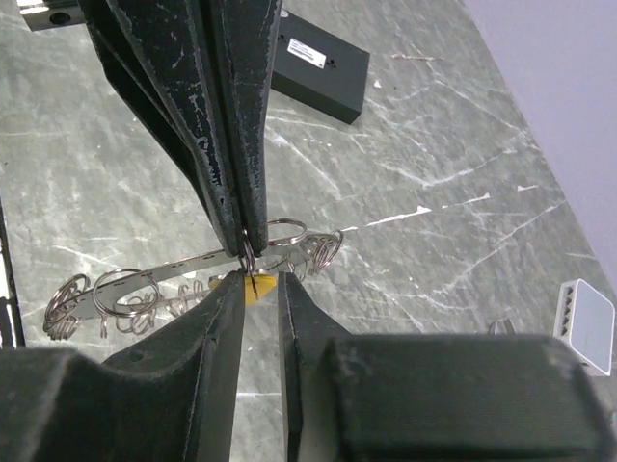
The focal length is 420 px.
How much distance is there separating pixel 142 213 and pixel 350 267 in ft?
0.688

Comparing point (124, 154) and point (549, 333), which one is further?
point (549, 333)

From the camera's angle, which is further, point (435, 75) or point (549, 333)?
point (435, 75)

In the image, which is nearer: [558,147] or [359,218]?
[359,218]

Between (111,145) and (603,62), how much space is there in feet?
2.069

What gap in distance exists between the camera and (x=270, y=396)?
35.2 centimetres

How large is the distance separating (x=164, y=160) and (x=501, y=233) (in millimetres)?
427

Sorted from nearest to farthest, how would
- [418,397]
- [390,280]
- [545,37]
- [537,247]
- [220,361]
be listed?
[418,397] < [220,361] < [390,280] < [537,247] < [545,37]

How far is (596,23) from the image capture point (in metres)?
0.582

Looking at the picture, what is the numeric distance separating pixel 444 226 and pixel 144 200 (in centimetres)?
34.6

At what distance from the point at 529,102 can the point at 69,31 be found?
64.2 cm

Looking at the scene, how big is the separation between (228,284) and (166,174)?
11.07 inches

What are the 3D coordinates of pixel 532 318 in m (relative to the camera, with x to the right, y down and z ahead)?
(0.272, 0.106, 0.528)

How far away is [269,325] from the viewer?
37.4 centimetres

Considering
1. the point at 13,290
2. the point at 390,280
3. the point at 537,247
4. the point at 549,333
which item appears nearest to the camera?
the point at 13,290

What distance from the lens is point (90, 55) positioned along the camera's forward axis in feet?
1.261

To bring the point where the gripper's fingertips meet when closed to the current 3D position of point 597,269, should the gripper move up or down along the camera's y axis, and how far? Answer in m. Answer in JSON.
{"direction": "down", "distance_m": 0.037}

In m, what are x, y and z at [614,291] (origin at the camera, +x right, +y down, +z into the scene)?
(0.433, 0.086, 0.622)

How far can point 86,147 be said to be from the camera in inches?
13.91

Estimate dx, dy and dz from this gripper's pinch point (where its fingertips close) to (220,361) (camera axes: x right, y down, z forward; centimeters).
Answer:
(-0.2, 0.9, -6.4)

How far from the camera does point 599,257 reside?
63.0 cm

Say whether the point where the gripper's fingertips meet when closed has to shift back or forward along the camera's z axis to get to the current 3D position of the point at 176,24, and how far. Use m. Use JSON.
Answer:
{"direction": "back", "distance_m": 0.061}

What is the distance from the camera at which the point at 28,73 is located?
35.2 cm

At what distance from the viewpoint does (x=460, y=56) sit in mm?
661

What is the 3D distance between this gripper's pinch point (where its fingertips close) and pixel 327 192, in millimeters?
313

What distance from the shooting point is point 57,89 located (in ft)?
1.178

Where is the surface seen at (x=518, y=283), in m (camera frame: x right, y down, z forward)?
(0.259, 0.065, 0.538)
